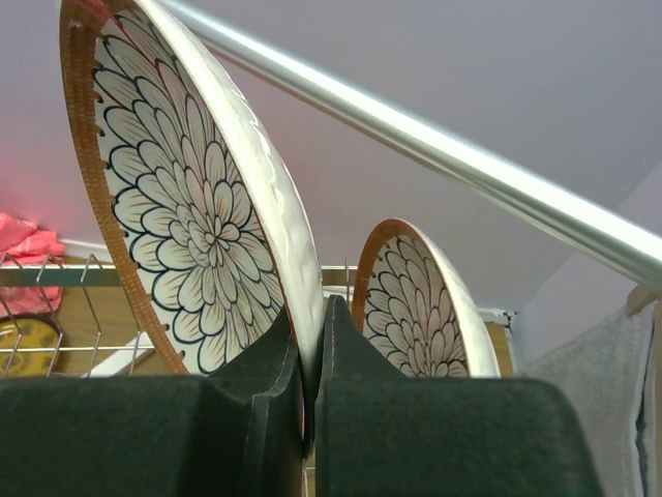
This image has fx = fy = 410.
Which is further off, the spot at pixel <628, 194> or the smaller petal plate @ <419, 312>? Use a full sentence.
Of the pair the spot at pixel <628, 194> and the smaller petal plate @ <419, 312>, the one farther out is the spot at pixel <628, 194>.
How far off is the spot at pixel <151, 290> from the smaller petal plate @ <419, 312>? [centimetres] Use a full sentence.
The Euclidean distance from the smaller petal plate @ <419, 312> to the spot at pixel <151, 290> measures 17.1 centimeters.
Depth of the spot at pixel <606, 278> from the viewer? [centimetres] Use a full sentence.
The image puts the spot at pixel <606, 278> at a depth of 60.5 centimeters.
